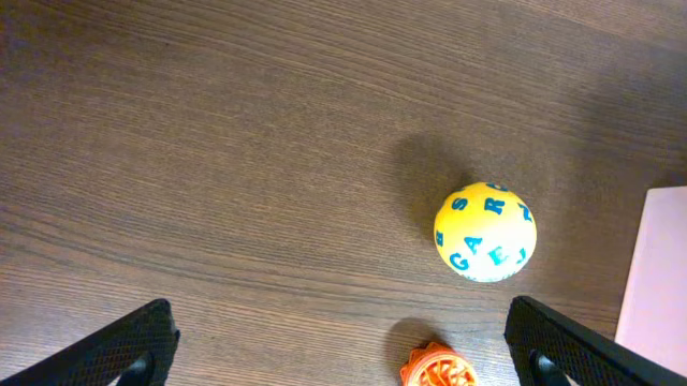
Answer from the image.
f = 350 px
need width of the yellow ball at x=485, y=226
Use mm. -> 62 mm.
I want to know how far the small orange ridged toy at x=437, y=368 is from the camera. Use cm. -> 24.1 cm.
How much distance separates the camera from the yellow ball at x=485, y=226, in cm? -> 21.1 cm.
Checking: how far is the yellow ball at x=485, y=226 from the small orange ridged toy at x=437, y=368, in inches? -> 4.2 in.
